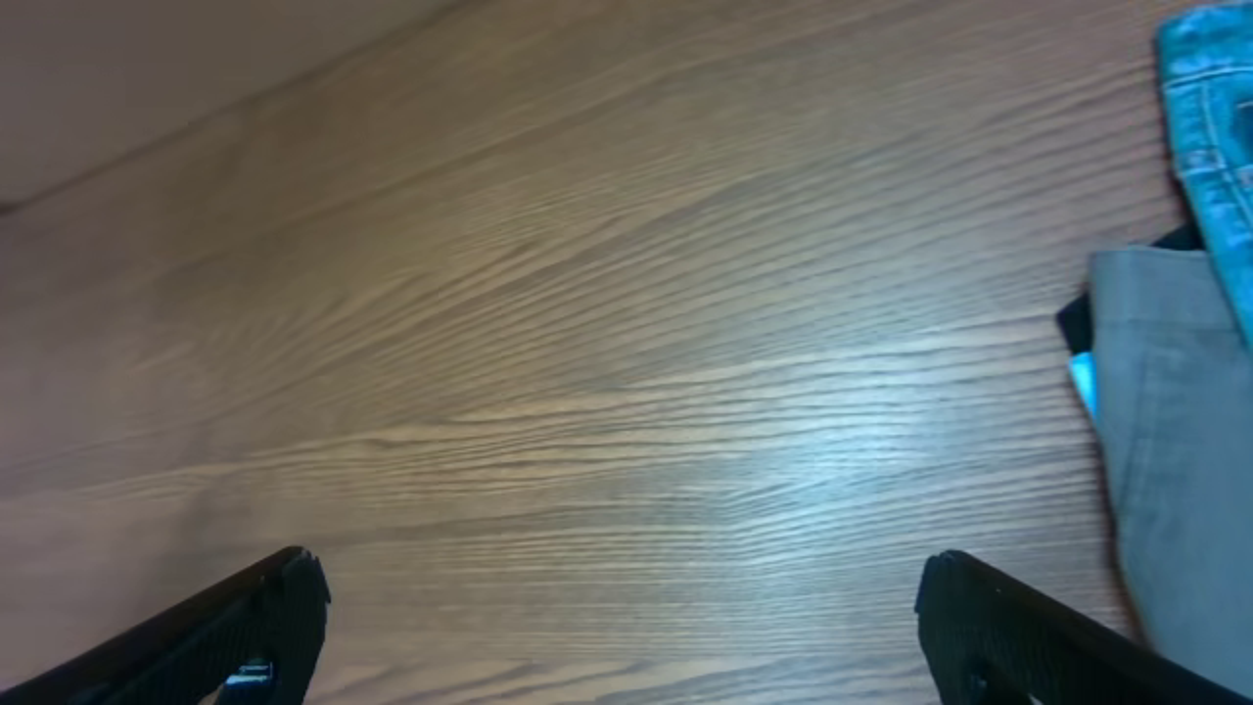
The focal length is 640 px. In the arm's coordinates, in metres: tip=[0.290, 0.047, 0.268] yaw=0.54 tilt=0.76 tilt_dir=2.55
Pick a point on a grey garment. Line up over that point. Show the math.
Grey garment: pixel (1167, 351)
Spot straight below the gripper: (814, 531)
Gap right in the image ≈ 0.158 m
Gap up in the image ≈ 0.078 m
Image right, in the arm's axes = (cos(yaw), sin(yaw)) = (cos(0.54), sin(0.54)) = (0.858, 0.514)
Image up, in the arm's axes = (-sin(yaw), cos(yaw)) = (-0.514, 0.858)
Move = gap right × image right + gap up × image up = 0.158 × (0.858, 0.514) + 0.078 × (-0.514, 0.858) = (0.095, 0.148) m
New position = tip + move = (0.290, 0.047) + (0.095, 0.148) = (0.385, 0.195) m
Length of the move = √(0.095² + 0.148²) = 0.176 m
Lined up before moving (within 0.02 m)? 0.176 ≥ 0.02, so no
